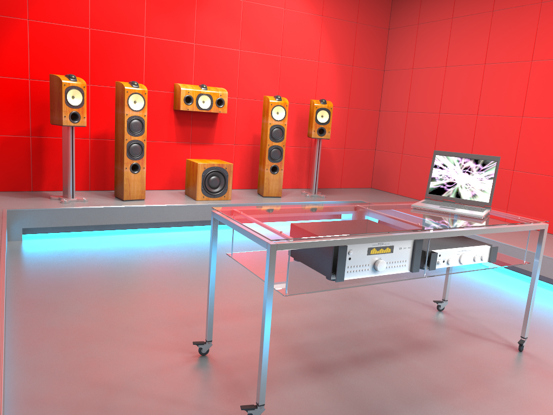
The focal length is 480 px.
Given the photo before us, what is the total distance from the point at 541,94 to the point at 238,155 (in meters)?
3.01

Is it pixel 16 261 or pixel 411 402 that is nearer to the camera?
pixel 411 402

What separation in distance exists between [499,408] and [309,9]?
4.62 m

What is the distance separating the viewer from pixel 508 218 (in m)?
2.35

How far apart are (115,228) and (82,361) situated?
7.60ft

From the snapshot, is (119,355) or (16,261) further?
(16,261)

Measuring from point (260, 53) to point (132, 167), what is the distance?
1.88 metres

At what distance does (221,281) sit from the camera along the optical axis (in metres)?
3.15

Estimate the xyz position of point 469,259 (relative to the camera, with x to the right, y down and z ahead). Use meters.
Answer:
(0.88, 0.24, 2.18)

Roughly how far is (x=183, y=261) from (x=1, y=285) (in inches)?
57.7

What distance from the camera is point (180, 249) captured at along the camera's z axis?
150 inches

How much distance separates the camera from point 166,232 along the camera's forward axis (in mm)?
4288

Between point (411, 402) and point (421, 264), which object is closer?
point (411, 402)

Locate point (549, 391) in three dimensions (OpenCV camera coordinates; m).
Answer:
(1.20, 0.81, 2.10)

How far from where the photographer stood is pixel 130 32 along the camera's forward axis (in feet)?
14.9

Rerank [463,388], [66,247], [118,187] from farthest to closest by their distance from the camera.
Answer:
[118,187]
[66,247]
[463,388]

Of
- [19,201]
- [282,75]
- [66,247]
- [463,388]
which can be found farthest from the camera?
[282,75]

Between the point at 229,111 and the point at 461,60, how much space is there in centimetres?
250

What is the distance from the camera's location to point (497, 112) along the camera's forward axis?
4.67 m

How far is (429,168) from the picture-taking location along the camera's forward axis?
5442 millimetres

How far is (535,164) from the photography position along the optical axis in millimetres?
4334

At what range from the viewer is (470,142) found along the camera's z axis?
4947 mm

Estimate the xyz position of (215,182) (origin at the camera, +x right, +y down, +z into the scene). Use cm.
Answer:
(-58, -24, 459)
